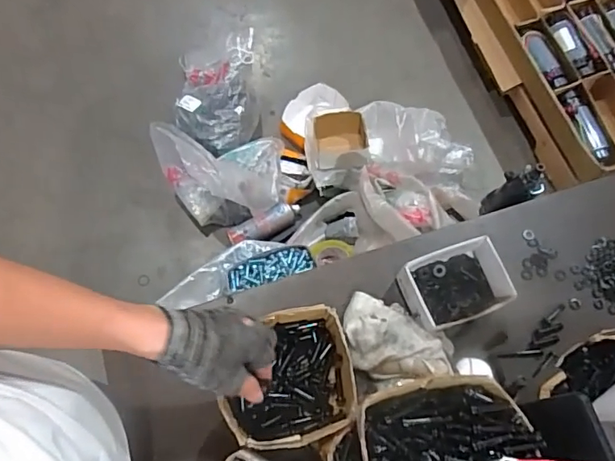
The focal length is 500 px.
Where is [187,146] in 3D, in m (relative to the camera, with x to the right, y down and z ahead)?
(-0.298, -0.209, 1.248)

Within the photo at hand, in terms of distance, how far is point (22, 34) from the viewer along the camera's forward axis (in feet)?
5.145

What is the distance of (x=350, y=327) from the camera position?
620 mm

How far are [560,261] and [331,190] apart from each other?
2.460 ft

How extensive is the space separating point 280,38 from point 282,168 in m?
0.524

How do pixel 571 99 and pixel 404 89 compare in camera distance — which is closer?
pixel 571 99

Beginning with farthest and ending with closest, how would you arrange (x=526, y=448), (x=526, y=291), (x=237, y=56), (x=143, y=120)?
(x=143, y=120) → (x=237, y=56) → (x=526, y=291) → (x=526, y=448)

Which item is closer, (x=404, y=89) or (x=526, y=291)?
(x=526, y=291)

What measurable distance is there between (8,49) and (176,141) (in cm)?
77.0

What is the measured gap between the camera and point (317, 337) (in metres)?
0.627

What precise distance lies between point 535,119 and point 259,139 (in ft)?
2.637

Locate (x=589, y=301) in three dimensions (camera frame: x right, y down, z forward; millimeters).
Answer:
(380, 96, 677)

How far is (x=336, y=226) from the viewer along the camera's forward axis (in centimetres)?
129.4

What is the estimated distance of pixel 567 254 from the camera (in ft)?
2.294

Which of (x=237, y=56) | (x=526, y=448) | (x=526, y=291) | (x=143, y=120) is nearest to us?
(x=526, y=448)

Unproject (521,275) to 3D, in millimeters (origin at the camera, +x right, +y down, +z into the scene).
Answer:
(295, 62, 696)

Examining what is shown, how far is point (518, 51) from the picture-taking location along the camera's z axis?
1.415 meters

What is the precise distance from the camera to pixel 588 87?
1386 millimetres

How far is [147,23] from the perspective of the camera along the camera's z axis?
5.243 ft

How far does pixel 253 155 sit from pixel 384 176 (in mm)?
501

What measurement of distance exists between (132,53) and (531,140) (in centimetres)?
124.9

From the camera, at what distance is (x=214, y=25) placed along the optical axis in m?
1.518

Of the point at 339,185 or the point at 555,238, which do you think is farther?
the point at 339,185
